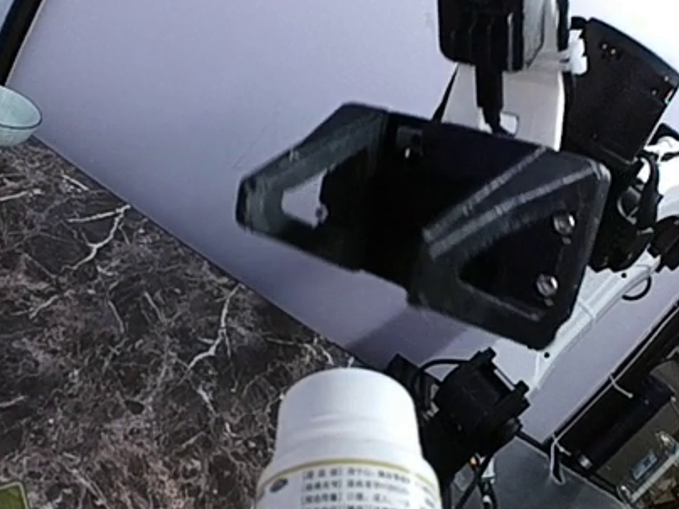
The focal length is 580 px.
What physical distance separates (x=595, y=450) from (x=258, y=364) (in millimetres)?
556

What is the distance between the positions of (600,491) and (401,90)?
68.2cm

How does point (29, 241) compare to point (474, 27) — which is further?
point (29, 241)

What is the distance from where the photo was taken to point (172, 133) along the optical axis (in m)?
0.750

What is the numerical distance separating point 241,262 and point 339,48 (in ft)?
1.035

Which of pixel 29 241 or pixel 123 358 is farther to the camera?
pixel 29 241

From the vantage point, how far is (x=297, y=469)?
91mm

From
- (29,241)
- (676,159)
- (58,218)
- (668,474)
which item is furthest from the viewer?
(668,474)

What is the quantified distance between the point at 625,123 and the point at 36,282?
485 millimetres

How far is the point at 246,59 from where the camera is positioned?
70.5cm

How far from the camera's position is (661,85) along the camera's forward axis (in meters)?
0.234

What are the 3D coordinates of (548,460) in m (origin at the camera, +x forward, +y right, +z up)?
(0.791, 0.313, -0.308)

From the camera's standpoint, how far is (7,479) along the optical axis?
1.027ft

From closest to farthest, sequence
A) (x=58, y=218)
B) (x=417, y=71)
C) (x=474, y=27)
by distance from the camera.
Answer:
(x=474, y=27) < (x=58, y=218) < (x=417, y=71)

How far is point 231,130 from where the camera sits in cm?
73.7

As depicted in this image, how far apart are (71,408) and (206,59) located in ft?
1.600

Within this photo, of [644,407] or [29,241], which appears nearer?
[29,241]

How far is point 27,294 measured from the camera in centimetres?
46.4

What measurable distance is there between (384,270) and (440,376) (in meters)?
0.615

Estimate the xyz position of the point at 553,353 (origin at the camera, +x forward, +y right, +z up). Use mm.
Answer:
(500, 196, -90)

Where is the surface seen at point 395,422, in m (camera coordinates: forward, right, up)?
(0.101, 0.010, -0.030)

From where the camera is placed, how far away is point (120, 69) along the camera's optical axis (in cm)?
73.3

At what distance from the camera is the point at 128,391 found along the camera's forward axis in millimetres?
450
